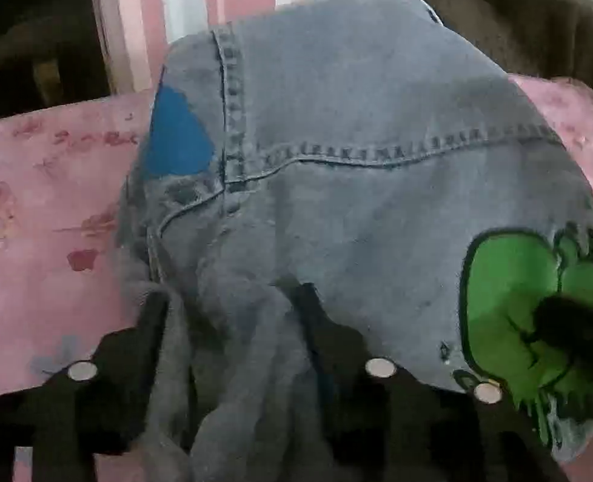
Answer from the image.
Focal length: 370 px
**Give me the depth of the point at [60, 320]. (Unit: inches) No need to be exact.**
6 inches

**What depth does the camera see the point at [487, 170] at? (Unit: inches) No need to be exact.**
5 inches

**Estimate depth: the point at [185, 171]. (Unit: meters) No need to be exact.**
0.13 meters

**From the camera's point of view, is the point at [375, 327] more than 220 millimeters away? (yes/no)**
no

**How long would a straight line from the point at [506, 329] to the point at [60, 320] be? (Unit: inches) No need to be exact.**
7 inches

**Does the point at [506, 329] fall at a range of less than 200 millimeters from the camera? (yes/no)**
yes

